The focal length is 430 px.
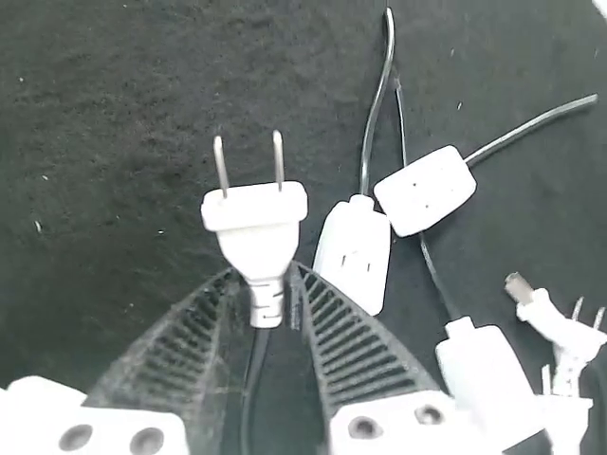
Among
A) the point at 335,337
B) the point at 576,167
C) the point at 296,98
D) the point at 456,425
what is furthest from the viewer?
the point at 576,167

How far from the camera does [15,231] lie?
0.567 ft

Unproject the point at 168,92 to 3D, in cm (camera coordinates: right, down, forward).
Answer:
(-6.2, -6.1, 20.5)

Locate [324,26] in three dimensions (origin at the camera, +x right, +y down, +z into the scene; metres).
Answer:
(0.014, -0.109, 0.239)

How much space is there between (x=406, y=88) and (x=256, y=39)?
8.7 cm

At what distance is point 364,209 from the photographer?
19.9cm

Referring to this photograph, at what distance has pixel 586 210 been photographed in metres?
0.257

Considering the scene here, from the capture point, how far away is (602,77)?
0.293 meters

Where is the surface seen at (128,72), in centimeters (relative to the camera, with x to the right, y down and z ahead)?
(-7.9, -7.0, 20.2)

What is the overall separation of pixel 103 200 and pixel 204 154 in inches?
1.89

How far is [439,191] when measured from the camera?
0.673 ft

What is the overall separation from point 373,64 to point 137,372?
20.9 centimetres

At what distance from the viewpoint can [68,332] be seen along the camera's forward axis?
168mm

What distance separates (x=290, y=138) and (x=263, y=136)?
0.014 metres

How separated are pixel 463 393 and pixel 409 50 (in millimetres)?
186

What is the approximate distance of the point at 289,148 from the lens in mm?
214

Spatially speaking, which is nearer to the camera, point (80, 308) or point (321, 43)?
point (80, 308)

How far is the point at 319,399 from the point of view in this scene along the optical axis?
0.275 ft

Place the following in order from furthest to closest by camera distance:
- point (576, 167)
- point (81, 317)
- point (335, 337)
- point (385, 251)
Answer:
point (576, 167) → point (385, 251) → point (81, 317) → point (335, 337)

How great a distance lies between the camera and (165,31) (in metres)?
0.212

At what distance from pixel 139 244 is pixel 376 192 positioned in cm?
11.1

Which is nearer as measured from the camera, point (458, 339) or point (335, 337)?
point (335, 337)

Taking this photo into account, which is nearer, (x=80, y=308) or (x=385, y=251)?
(x=80, y=308)
